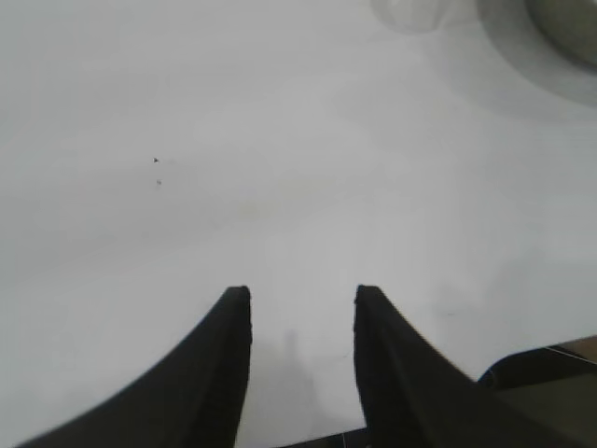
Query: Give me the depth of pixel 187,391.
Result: 75 mm
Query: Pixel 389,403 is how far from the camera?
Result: 87 mm
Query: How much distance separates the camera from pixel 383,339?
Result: 94 mm
